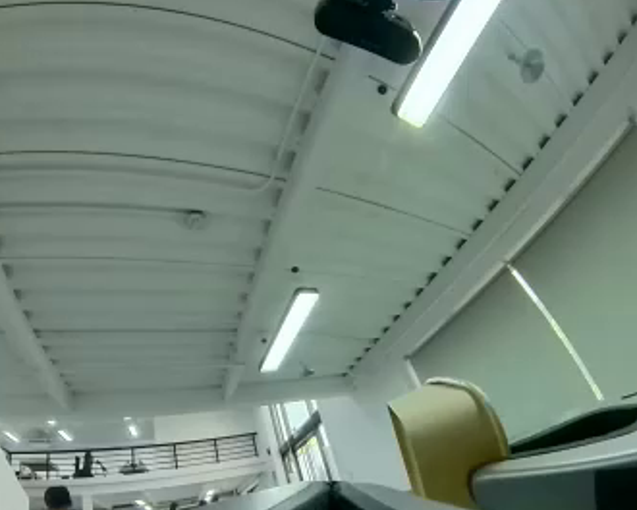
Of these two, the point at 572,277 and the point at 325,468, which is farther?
the point at 325,468

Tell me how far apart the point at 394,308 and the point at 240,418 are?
3.486 meters

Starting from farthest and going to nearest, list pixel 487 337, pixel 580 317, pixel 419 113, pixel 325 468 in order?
pixel 325 468, pixel 487 337, pixel 580 317, pixel 419 113

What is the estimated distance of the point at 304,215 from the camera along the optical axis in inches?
96.98

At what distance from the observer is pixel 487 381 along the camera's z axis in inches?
111.63

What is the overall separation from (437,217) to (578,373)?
209.5 cm

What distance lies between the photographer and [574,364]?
2.148m

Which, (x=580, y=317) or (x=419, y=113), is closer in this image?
(x=419, y=113)

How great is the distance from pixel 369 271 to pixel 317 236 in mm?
758

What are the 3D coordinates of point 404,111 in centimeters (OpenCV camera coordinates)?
(49.8, -88.9, 174.9)

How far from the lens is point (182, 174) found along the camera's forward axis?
207.6 centimetres

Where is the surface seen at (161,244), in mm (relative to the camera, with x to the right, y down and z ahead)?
(-1334, -142, 2404)

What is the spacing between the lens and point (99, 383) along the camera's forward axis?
3.349 meters

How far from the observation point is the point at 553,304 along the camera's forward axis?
251.4 cm

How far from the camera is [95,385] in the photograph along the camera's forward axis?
333.8cm

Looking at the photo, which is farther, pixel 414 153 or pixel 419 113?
pixel 414 153

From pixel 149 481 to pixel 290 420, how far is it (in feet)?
8.837

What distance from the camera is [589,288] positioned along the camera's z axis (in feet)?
7.384

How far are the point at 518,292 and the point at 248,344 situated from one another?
3.302 m

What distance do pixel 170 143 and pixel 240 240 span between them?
3.129ft

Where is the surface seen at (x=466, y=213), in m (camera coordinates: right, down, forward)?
(1.415, -0.458, 2.733)

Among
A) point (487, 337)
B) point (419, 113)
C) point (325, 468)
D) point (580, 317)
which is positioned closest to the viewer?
point (419, 113)

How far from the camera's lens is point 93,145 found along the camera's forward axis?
1776mm
